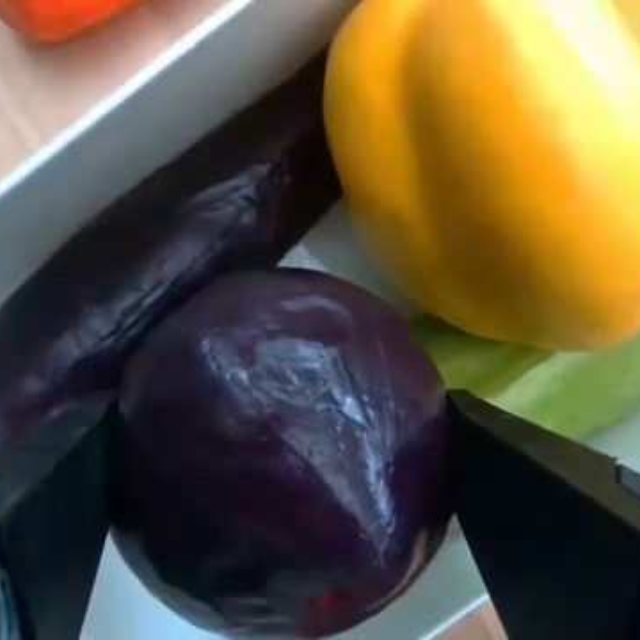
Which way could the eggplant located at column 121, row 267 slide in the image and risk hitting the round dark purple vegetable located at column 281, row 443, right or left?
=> Right.
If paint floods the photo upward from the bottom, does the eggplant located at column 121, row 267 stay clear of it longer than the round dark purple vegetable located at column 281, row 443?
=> Yes.
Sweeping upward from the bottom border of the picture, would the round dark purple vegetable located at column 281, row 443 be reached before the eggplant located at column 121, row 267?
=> Yes.
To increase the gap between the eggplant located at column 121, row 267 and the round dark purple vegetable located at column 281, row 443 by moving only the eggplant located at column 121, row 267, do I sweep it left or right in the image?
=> Left.
